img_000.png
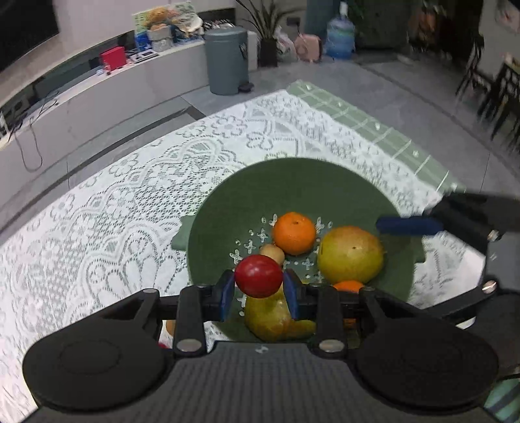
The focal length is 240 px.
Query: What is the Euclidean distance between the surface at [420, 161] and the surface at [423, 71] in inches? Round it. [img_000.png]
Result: 114 inches
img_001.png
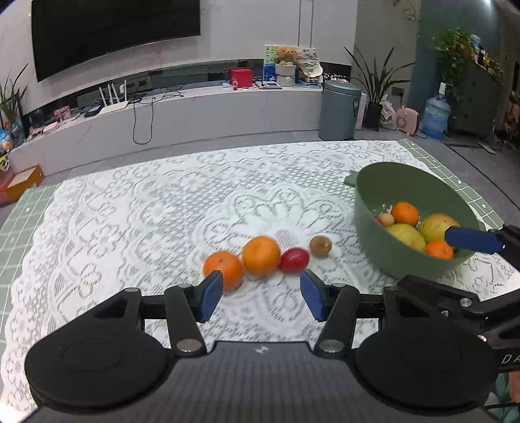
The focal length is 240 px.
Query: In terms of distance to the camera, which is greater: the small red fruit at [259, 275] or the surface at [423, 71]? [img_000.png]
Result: The surface at [423, 71]
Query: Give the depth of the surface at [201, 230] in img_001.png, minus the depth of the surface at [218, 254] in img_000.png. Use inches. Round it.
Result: 4 inches
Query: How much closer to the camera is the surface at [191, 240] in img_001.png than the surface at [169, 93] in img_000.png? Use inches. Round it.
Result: 38 inches
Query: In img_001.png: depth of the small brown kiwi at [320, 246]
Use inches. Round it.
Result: 12 inches
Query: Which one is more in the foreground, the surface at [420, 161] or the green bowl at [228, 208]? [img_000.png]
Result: The green bowl at [228, 208]
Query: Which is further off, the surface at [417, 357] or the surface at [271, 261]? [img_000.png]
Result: The surface at [271, 261]
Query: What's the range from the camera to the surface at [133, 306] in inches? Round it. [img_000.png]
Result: 3 inches
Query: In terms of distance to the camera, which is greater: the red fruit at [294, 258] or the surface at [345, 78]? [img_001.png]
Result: The surface at [345, 78]
